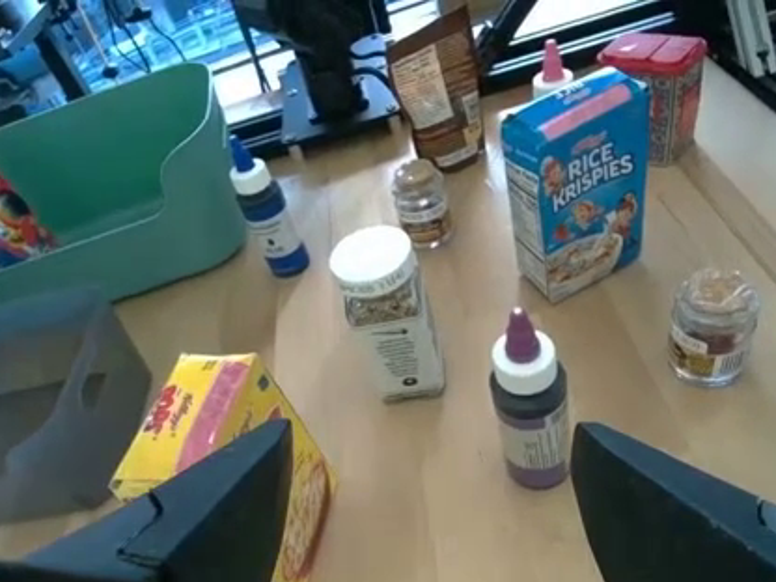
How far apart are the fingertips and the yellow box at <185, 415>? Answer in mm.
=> 170
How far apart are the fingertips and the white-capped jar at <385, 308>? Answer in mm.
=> 220
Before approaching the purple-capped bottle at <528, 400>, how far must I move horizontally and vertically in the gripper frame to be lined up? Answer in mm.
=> right: 58, down: 61
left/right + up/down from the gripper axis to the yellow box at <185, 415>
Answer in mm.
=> left: 90, down: 60
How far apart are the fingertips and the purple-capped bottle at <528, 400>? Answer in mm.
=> 171
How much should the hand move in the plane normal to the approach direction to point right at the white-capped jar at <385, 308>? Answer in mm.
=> left: 5, down: 39
